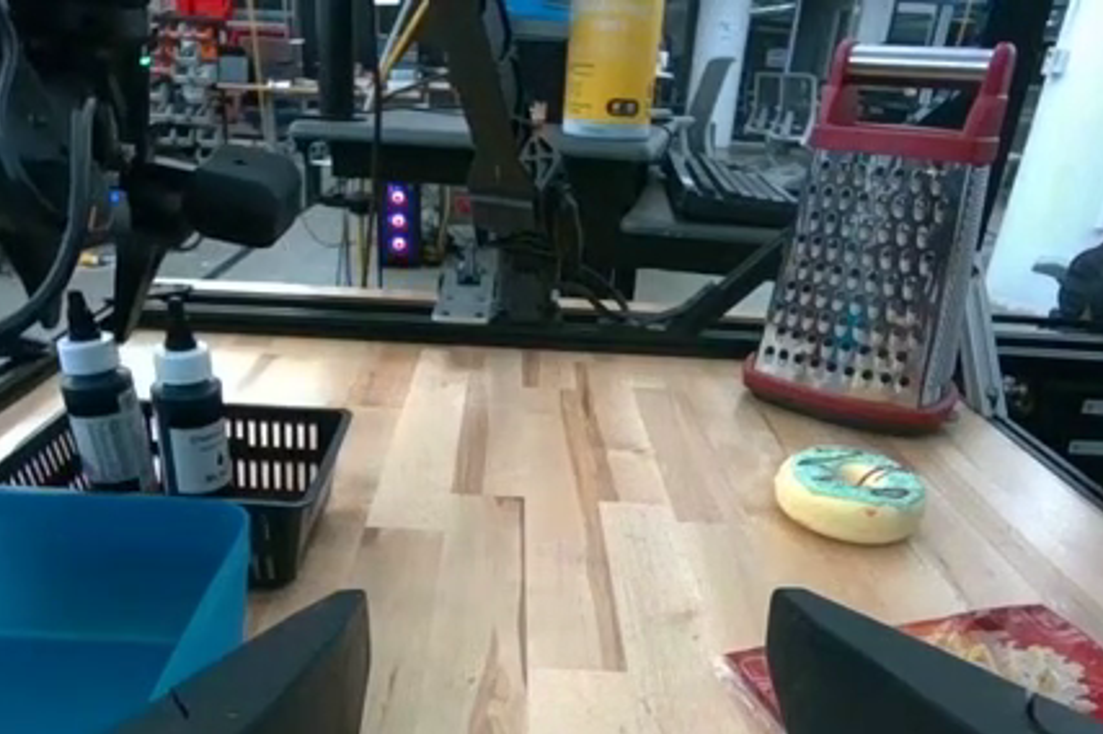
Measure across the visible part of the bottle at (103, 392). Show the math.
Physical size ≈ 3.2 cm
Opposite edges: (67, 403), (131, 385)
Size in the image = √((131 − 67)² + (403 − 385)²) = 66 px
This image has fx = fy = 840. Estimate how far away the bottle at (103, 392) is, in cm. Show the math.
Depth = focal length × physical size ÷ size in the image = 840 × 3.2 ÷ 66 = 40.7 cm
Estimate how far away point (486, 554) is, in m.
0.439
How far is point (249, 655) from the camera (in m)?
0.083
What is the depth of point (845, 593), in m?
0.421
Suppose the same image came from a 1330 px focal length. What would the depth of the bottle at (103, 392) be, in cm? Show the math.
Depth = focal length × physical size ÷ size in the image = 1330 × 3.2 ÷ 66 = 64.5 cm
